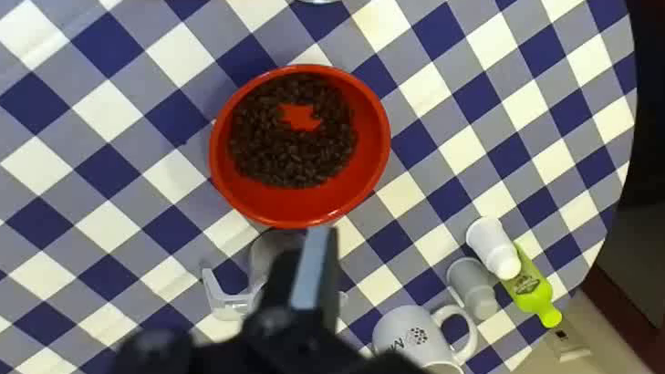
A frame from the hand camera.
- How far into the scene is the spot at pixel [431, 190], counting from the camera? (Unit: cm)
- 71.2 centimeters
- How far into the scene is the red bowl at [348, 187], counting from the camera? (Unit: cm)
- 66.2 centimeters
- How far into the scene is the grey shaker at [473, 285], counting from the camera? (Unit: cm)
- 73.7 centimeters
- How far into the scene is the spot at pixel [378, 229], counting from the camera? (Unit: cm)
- 72.2 centimeters
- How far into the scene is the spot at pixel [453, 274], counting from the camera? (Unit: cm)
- 76.0 centimeters
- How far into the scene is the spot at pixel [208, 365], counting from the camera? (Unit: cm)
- 11.1 centimeters
